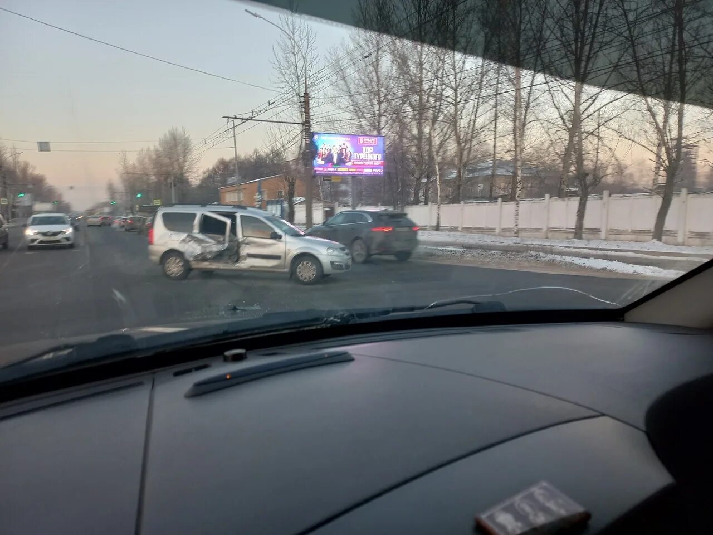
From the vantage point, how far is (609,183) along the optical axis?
12148mm

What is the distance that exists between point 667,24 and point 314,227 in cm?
792

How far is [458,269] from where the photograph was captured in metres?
10.1

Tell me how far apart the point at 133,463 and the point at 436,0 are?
6382 mm

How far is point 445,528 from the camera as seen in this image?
164 centimetres

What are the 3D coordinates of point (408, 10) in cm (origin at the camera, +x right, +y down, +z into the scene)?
(64, -314, 670)

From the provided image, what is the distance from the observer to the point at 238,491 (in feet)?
5.87

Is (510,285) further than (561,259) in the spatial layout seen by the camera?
No

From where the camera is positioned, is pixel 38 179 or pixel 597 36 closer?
pixel 38 179

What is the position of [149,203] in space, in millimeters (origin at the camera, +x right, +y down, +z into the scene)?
(-2618, -807, 6926)

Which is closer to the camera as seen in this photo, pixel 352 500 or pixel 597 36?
pixel 352 500

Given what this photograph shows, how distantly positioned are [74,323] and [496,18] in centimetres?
611

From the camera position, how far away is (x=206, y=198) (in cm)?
727

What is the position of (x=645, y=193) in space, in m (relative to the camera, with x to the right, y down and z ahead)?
(5.63, -1.45, 10.66)

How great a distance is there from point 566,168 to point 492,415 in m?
12.8

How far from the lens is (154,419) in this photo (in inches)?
92.7

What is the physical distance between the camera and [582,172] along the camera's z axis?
13289mm

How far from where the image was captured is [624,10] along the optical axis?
670 centimetres

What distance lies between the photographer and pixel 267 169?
8.55 meters

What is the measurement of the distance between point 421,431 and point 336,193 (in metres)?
10.5

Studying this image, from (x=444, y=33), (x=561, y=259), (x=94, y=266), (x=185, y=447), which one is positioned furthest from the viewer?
(x=561, y=259)

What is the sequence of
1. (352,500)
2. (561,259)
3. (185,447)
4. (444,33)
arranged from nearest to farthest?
(352,500) < (185,447) < (444,33) < (561,259)

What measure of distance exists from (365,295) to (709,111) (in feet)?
13.8
